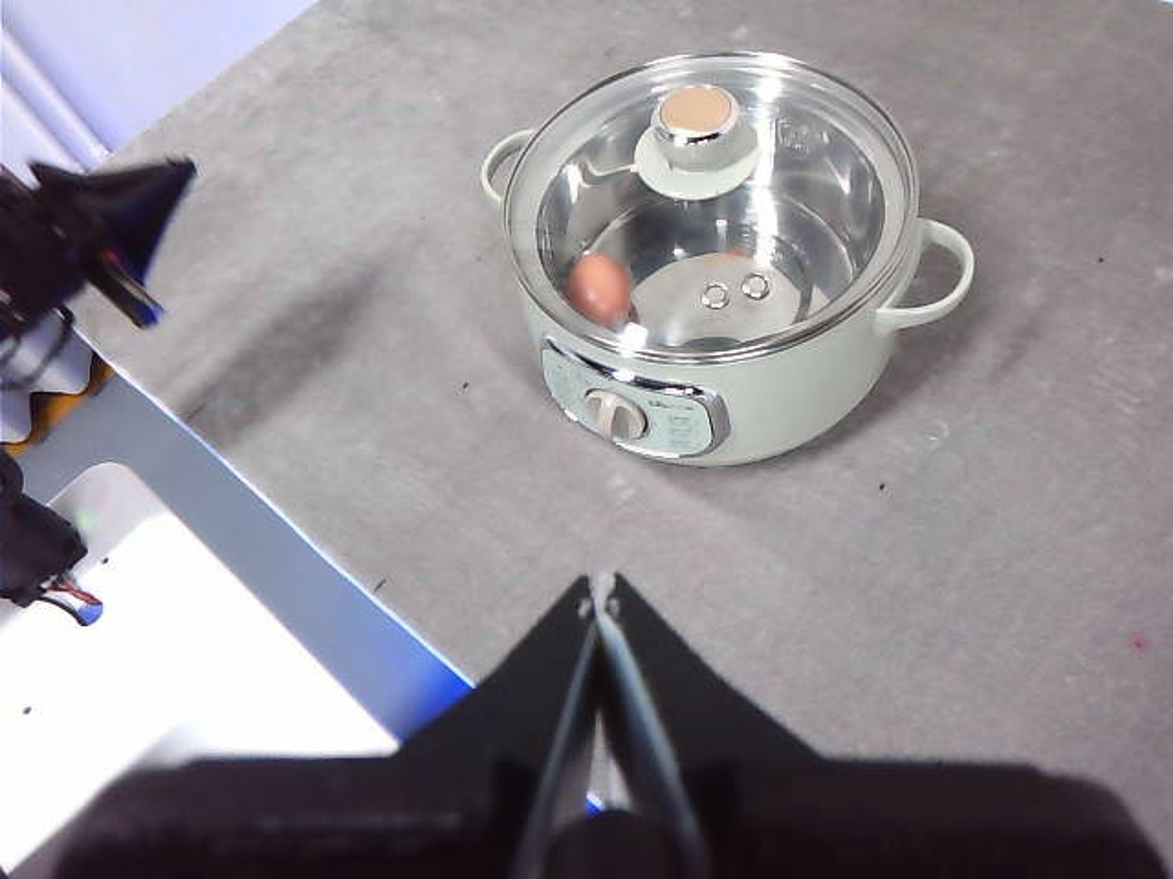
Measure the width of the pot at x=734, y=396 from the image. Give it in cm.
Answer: 25 cm
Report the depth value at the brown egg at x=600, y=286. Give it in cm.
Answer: 57 cm
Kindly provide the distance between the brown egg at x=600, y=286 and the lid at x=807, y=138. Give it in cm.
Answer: 16 cm
